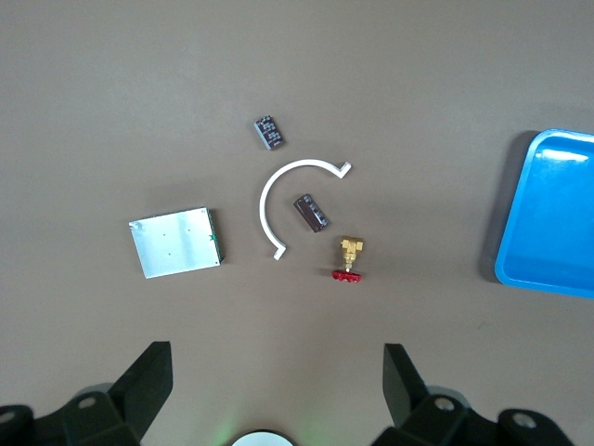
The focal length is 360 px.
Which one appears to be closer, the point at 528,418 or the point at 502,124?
the point at 528,418

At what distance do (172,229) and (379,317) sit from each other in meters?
0.39

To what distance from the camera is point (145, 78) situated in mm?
567

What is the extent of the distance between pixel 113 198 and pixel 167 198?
92 millimetres

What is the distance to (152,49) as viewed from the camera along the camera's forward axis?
0.56m

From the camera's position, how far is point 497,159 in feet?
1.96

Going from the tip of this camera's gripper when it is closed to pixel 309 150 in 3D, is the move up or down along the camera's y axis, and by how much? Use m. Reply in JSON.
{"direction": "up", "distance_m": 0.189}

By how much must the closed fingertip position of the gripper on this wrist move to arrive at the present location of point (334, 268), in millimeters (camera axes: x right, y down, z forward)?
(71, 12, 472)

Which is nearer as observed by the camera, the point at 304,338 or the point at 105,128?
the point at 105,128

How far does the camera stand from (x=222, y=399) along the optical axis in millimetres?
691

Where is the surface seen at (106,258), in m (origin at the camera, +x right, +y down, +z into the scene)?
(-0.341, 0.056, 0.630)

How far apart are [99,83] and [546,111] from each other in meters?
0.72

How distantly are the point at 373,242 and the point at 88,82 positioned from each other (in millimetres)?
534

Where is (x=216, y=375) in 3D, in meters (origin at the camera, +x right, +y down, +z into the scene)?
(-0.158, 0.282, 0.680)

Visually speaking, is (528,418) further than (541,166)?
No

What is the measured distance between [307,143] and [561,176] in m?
0.43

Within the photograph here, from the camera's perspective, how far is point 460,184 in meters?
0.60

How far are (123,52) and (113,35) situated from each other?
2.8 cm

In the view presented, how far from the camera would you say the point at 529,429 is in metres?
0.09

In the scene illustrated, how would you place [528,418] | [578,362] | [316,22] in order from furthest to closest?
[578,362] → [316,22] → [528,418]

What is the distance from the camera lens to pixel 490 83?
0.57 m

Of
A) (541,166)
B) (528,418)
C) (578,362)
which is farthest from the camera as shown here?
(578,362)

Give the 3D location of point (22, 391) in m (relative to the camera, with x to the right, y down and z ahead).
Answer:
(-0.531, 0.315, 0.685)

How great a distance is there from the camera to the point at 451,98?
575 millimetres

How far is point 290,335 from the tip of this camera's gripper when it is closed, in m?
0.52

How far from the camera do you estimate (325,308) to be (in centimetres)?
65.2

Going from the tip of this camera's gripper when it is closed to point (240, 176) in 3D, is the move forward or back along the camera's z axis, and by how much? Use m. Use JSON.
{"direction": "forward", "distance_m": 0.437}
